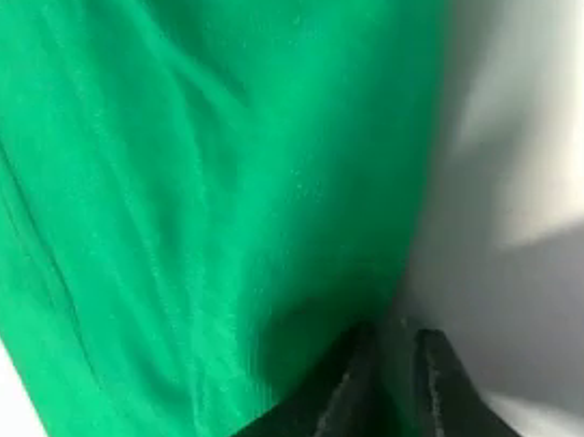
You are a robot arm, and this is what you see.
(1) What depth does the camera see the green cloth at x=195, y=95 at?
(A) 3.3 inches
(B) 6.0 inches
Solution: B
(2) Which sits in front relative to the camera, the spot at pixel x=214, y=336 or the spot at pixel x=399, y=173?
(A) the spot at pixel x=214, y=336
(B) the spot at pixel x=399, y=173
Solution: B
(3) So how far away from us is the spot at pixel x=423, y=386 in this picture?
(A) 9.8 inches
(B) 19.9 inches
(C) 4.8 inches
Solution: C
(4) From this vantage point, how far off is the spot at pixel x=520, y=67?
(A) 1.0 inches
(B) 3.9 inches
(C) 2.5 inches
(D) 1.6 inches
Solution: B
(5) Where along the depth axis is the spot at pixel x=395, y=272, counting from the camera?
(A) 49.3 inches
(B) 5.4 inches
(C) 11.3 inches
(D) 23.7 inches
Solution: B
